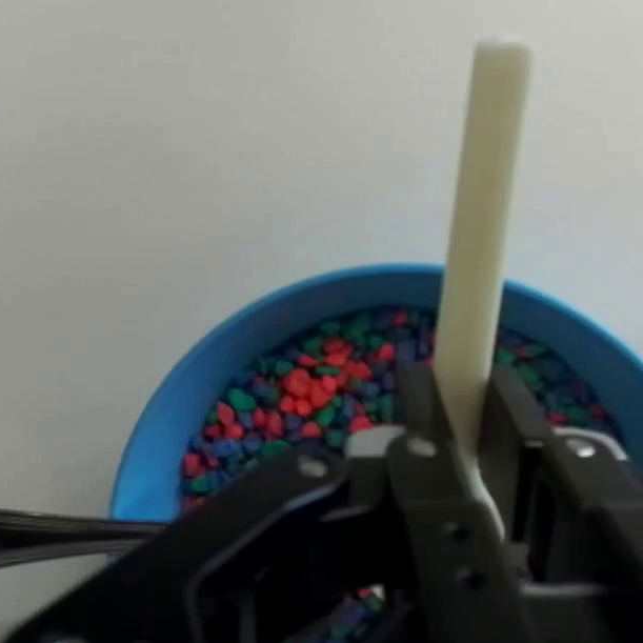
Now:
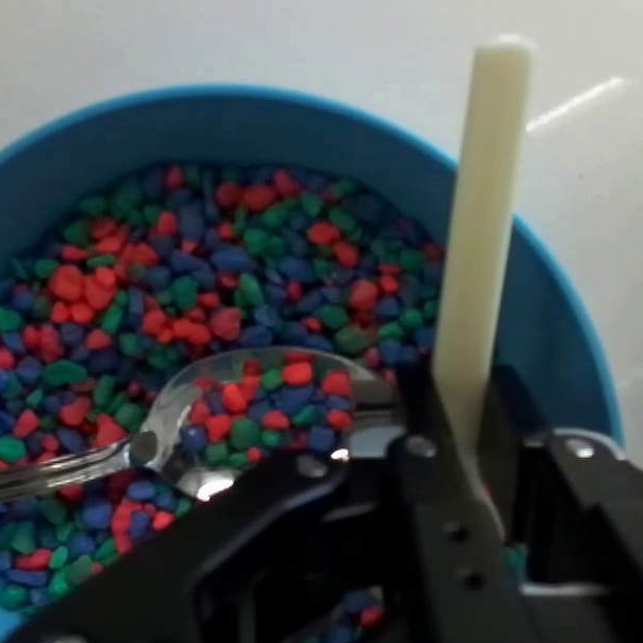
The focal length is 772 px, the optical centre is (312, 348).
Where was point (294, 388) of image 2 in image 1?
hidden
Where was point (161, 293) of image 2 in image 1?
[369, 402]
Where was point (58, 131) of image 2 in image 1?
[332, 280]
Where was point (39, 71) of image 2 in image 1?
[290, 193]
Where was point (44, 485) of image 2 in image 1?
hidden
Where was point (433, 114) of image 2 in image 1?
[611, 290]
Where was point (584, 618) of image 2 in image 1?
on the gripper
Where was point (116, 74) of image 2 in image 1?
[352, 207]
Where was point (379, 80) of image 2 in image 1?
[570, 254]
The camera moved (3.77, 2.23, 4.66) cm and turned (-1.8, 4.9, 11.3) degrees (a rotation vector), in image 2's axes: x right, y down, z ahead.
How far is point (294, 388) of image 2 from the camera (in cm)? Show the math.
In image 1: hidden, so can't triangulate
Estimated depth ≈ 20.5 cm
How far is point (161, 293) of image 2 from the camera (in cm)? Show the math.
In image 1: (369, 402)
Lens distortion: small
With the camera's turn undone = (369, 402) rotated by (1.8, -4.9, -11.3) degrees = (310, 372)
Parallax in x = 310 − 161 = 149 px
Pixels from centre = 310 − 312 = -2 px
Depth = (focal length × move right − pixels from centre × move ahead) ÷ parallax = (772 × 3.77 − (-2) × 4.66) ÷ 149 = (2910.44 − (-9.32)) ÷ 149 = 2919.76 ÷ 149 = 19.6 cm
